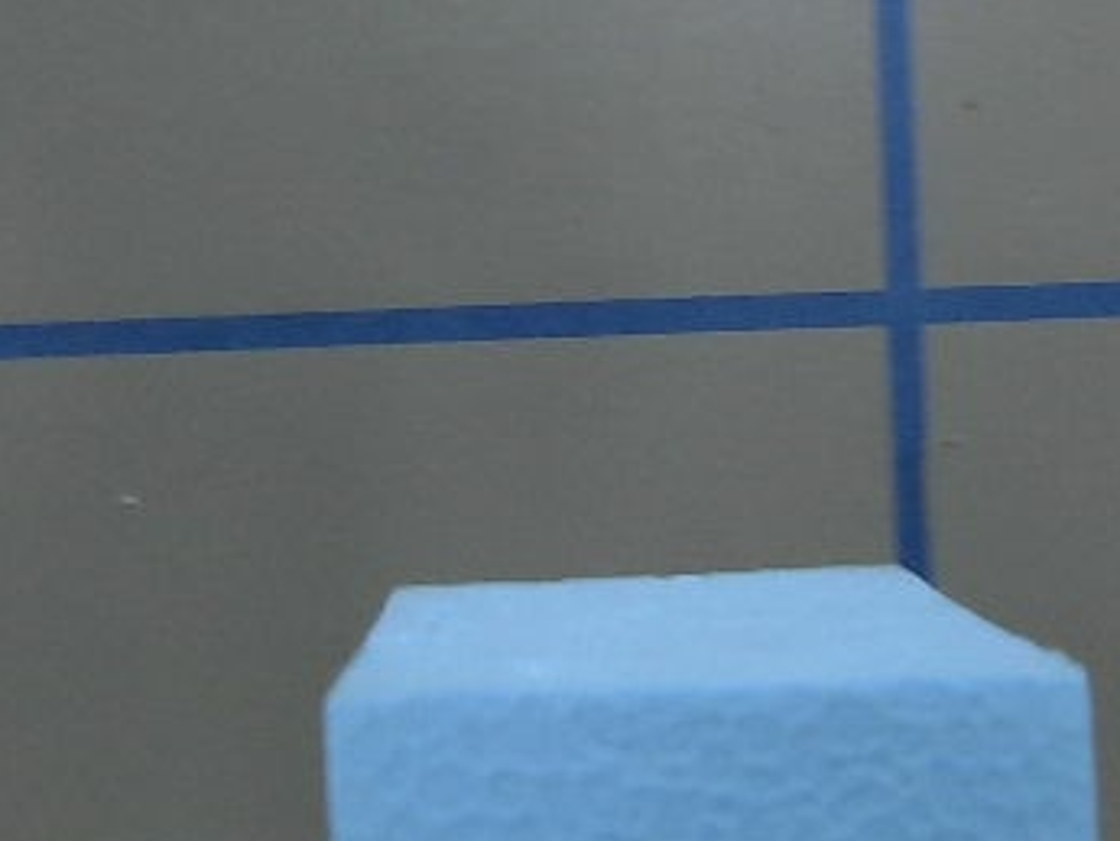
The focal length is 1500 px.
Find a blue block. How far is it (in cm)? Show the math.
Location: (780, 790)
Edges: (329, 789), (1092, 789)
Apparent size = 1092 - 329 = 763 px
True size ≈ 6.7 cm
Distance from the camera = focal length * true size / apparent size = 1500 * 6.7 / 763 = 13.2 cm
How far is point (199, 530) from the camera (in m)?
0.400
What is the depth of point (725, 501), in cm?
40.0
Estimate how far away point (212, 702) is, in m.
0.392
